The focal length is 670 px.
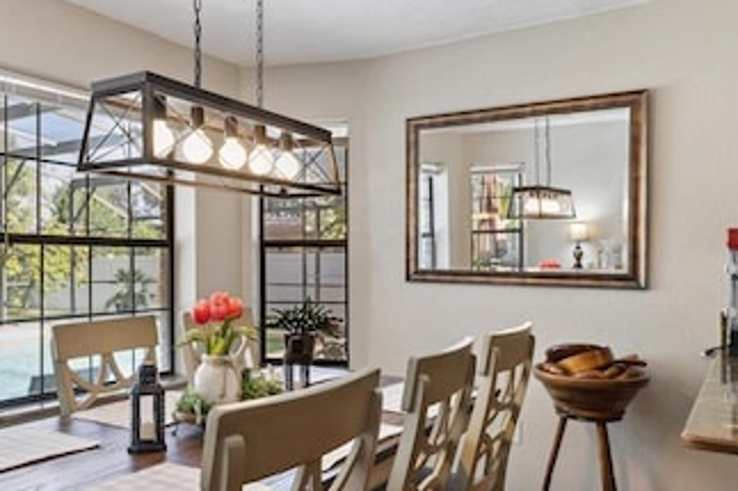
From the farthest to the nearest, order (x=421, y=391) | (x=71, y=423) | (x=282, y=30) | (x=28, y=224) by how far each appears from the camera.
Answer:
(x=282, y=30)
(x=28, y=224)
(x=71, y=423)
(x=421, y=391)

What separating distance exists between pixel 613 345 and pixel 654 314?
24cm

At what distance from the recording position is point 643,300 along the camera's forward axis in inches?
133

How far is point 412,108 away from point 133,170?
2284 millimetres

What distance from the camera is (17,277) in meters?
2.85

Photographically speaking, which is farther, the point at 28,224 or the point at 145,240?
the point at 145,240

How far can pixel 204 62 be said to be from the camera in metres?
3.90

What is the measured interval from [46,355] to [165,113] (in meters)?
1.80

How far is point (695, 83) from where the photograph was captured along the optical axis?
3.31 m

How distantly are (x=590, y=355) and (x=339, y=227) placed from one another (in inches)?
61.7

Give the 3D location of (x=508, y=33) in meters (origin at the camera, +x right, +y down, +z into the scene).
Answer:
(0.69, -1.09, 3.68)

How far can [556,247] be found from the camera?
140 inches

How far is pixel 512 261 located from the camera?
3.66m

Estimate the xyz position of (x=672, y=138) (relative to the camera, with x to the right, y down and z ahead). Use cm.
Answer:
(135, -48, 335)

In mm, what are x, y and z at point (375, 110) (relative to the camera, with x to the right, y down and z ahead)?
(15, -779, 3991)

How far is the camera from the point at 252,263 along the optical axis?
4.15m

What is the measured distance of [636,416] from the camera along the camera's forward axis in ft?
11.0

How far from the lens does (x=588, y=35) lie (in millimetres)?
3515

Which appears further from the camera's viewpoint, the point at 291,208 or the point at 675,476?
the point at 291,208

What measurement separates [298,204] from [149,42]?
1271 millimetres

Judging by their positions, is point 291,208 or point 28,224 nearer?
point 28,224

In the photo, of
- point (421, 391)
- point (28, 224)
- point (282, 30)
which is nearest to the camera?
point (421, 391)

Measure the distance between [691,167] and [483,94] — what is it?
104 cm
